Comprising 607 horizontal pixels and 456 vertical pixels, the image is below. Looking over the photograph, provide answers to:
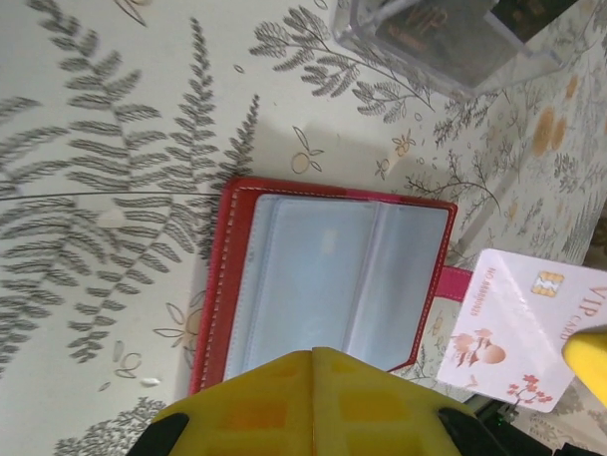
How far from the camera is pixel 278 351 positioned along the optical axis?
15.2 centimetres

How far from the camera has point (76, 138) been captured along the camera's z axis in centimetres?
9.4

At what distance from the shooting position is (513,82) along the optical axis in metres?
0.18

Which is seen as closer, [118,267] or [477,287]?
[118,267]

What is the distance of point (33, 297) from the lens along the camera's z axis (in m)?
0.10

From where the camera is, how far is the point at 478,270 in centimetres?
16.0

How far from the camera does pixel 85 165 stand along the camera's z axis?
97 millimetres

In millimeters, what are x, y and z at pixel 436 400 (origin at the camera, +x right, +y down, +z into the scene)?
(23, 29, 66)

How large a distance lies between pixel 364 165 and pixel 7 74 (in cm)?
12.6

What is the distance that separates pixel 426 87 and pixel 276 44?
0.09 m

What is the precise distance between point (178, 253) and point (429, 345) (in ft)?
0.70

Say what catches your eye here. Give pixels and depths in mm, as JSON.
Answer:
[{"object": "white-and-pink credit card", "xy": [526, 330], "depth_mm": 166}]

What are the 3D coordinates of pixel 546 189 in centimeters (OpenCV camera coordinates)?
(22.5, -3.6, 35.5)

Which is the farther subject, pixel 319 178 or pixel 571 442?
pixel 571 442

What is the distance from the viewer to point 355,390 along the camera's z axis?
7.1 centimetres

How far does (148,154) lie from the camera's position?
0.11 m

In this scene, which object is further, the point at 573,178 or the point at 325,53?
the point at 573,178

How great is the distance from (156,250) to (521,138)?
0.27 metres
